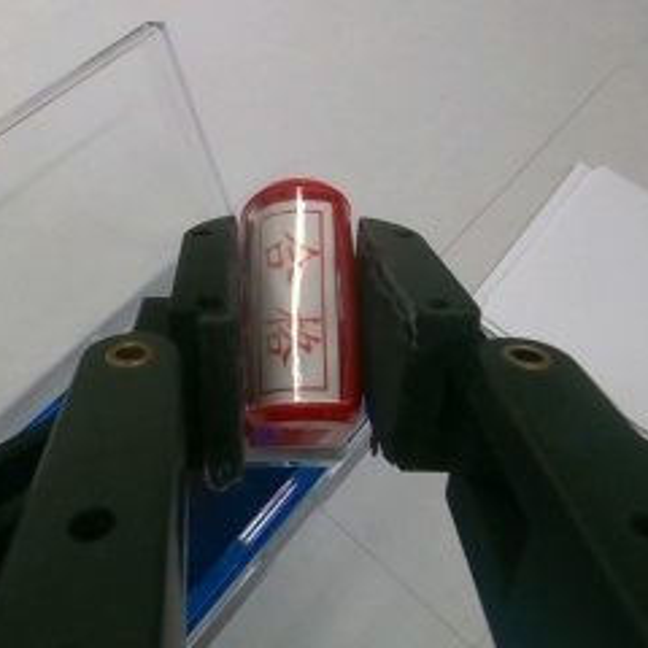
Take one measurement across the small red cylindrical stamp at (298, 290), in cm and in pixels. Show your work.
True size ≈ 5.0 cm
Edge pixels: (293, 179), (306, 454)
Size in pixels = √((306 - 293)² + (454 - 179)²) = 275 px
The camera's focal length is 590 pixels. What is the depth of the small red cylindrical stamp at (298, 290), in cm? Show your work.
Depth = focal length · true size / size in pixels = 590 · 5.0 / 275 = 10.7 cm
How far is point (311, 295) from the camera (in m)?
0.10
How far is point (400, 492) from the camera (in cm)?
20.1
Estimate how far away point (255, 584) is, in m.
0.19
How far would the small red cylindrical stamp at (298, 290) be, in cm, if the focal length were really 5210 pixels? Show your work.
Depth = focal length · true size / size in pixels = 5210 · 5.0 / 275 = 94.7 cm
